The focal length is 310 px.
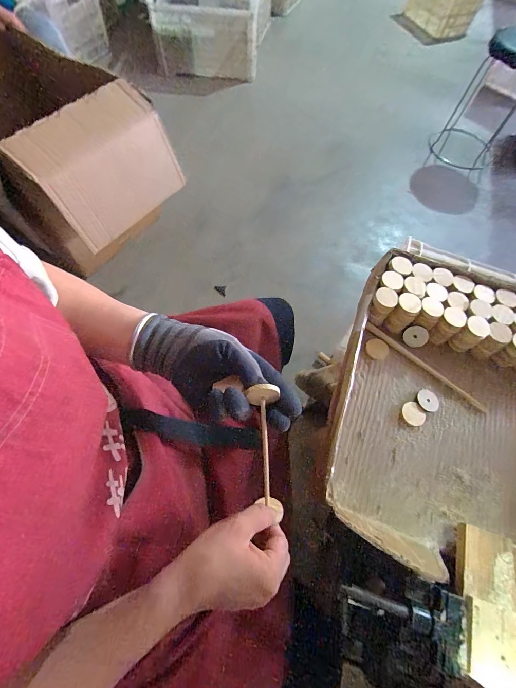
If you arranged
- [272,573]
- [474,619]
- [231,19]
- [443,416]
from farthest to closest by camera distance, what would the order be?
1. [231,19]
2. [443,416]
3. [474,619]
4. [272,573]

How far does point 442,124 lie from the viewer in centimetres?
202.6

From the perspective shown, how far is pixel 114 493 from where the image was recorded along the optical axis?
0.286 metres

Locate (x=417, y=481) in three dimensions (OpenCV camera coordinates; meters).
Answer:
(0.217, 0.187, 0.420)

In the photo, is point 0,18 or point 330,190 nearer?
point 0,18

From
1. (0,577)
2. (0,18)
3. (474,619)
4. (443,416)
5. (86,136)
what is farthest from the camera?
(0,18)

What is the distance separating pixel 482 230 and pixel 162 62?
2.230 m

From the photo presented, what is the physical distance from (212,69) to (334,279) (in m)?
1.668

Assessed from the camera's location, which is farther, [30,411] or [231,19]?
[231,19]

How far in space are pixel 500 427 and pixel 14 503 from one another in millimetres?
587

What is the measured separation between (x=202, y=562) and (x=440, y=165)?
2188mm

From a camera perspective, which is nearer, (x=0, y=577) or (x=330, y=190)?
(x=0, y=577)

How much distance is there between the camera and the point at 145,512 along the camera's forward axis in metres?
0.336

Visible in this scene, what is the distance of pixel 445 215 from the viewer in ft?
5.116

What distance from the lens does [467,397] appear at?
47.2 cm

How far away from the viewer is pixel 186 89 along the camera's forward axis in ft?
6.829

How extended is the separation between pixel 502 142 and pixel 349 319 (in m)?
1.752

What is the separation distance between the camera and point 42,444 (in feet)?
0.675

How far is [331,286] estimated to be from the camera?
4.122 ft

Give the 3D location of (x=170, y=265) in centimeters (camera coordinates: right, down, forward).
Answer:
(-39.9, -35.9, 140.4)

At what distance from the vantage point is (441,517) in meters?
0.406

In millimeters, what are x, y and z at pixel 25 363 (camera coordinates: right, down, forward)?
(-144, 12, 192)

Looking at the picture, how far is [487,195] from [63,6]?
107.56 inches
